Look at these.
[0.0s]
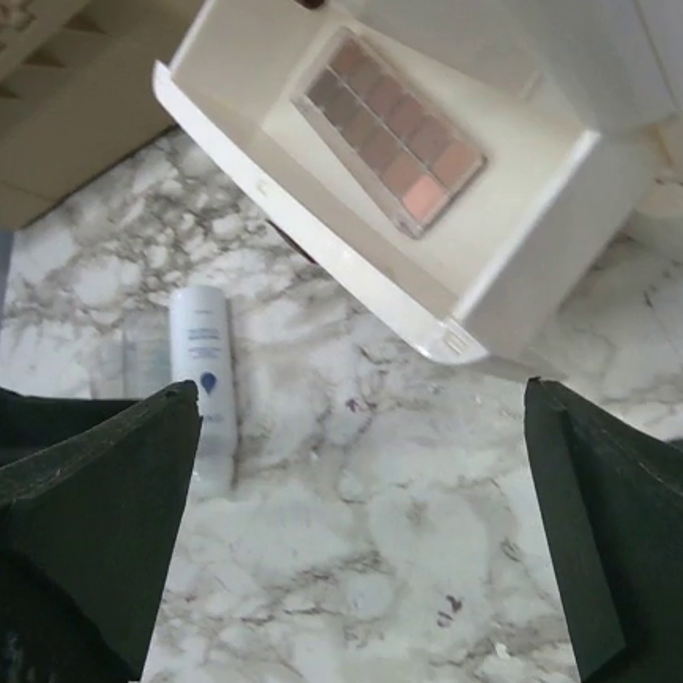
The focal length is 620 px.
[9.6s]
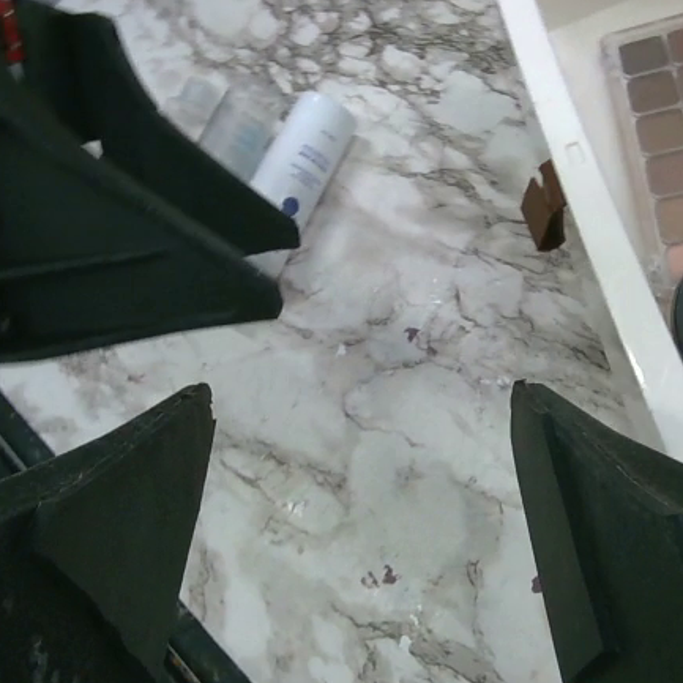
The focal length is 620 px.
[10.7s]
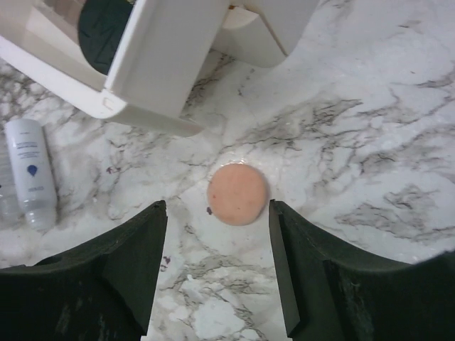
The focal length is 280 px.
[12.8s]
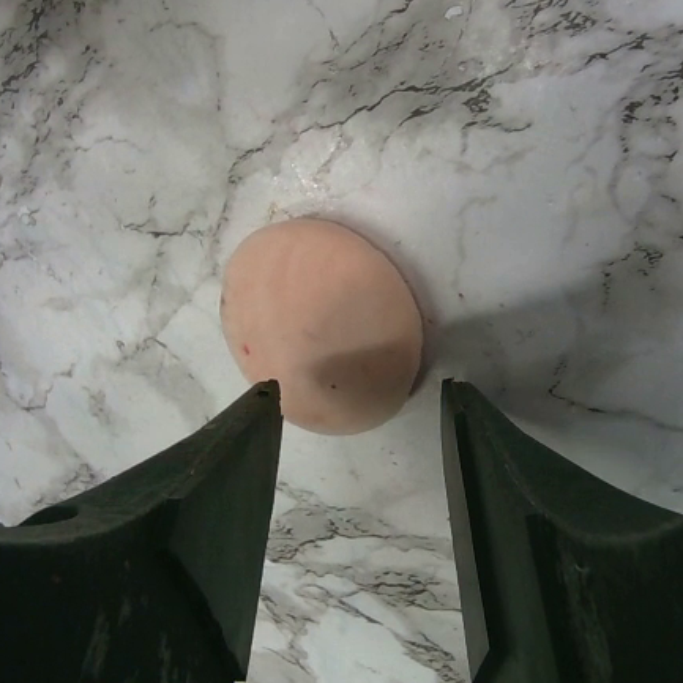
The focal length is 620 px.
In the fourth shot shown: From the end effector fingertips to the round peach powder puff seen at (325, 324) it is two centimetres.
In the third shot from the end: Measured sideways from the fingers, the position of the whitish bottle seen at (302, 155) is five centimetres to the left.
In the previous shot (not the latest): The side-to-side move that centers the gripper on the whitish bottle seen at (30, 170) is twenty-six centimetres to the left.
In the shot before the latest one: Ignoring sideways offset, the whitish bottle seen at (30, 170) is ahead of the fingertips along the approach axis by sixteen centimetres.
